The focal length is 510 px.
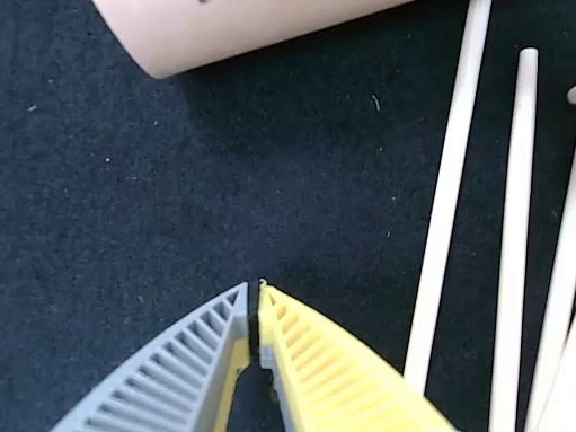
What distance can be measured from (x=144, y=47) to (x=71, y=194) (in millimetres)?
49

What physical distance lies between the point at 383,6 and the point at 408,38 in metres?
0.026

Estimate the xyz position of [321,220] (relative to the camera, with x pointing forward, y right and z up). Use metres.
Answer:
(0.136, 0.009, -0.001)

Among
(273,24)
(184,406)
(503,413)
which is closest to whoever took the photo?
(184,406)

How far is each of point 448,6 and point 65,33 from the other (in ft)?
0.341

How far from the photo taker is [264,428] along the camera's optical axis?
0.430 feet

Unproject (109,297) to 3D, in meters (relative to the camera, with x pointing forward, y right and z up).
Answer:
(0.133, -0.046, -0.021)

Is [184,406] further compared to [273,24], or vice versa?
[273,24]

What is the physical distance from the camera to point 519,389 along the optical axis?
13.3cm

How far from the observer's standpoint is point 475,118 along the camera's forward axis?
138 mm

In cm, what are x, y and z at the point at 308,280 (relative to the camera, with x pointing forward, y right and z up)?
(13.4, 0.5, -1.7)

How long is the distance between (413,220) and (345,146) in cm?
2.7

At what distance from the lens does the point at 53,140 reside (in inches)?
5.37

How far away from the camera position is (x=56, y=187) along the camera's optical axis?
135mm

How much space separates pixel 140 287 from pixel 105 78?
0.186ft

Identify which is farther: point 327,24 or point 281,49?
point 281,49

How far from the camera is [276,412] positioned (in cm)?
13.1

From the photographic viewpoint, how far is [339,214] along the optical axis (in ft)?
0.446

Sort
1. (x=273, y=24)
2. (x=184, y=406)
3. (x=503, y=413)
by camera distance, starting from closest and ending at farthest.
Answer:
1. (x=184, y=406)
2. (x=273, y=24)
3. (x=503, y=413)

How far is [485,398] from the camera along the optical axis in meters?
0.133

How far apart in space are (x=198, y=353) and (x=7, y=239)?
0.069m

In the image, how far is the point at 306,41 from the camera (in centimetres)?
14.0

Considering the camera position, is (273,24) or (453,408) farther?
(453,408)
